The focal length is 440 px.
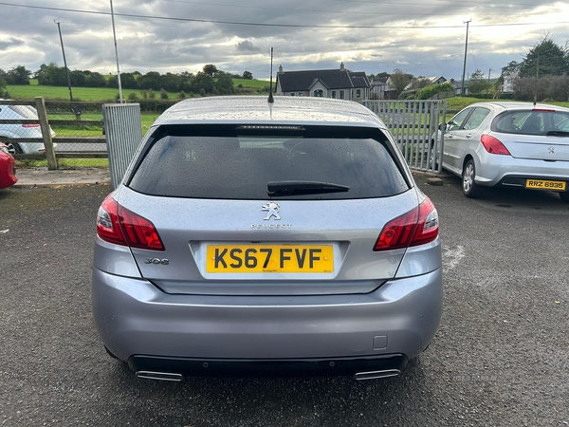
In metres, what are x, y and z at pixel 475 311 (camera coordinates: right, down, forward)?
(1.58, 0.81, 3.66)

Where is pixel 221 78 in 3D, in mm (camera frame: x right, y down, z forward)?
(-7659, -16411, 53750)

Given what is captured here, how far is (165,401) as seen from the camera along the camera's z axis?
2.53 meters

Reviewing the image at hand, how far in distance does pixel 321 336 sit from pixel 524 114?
6.77 metres

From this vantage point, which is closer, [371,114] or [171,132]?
[171,132]

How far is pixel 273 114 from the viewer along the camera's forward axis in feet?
8.30

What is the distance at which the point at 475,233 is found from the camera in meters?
5.77

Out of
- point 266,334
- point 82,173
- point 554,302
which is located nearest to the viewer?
point 266,334

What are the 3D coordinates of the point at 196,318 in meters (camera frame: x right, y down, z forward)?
(-0.40, 0.48, 2.03)

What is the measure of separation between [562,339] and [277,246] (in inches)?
98.2

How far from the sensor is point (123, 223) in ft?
7.01

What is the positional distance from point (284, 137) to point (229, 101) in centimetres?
83

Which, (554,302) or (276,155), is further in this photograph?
(554,302)

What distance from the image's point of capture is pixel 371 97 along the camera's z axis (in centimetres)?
7062

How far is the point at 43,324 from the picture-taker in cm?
340

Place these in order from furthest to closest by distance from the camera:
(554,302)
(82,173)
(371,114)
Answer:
(82,173) → (554,302) → (371,114)

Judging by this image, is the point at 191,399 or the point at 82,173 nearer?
the point at 191,399

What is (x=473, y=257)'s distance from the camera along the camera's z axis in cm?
490

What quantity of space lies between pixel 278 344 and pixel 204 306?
38 centimetres

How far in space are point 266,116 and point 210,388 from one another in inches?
64.4

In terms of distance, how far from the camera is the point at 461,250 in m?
5.11

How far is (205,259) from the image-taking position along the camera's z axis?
206cm

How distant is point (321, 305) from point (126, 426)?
1241 mm
